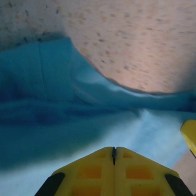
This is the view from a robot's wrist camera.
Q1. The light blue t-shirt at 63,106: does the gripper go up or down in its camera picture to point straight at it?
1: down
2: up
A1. 2

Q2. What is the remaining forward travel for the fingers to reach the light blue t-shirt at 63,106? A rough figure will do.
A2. 1 inch

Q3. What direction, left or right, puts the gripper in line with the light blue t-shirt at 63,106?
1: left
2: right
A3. 1

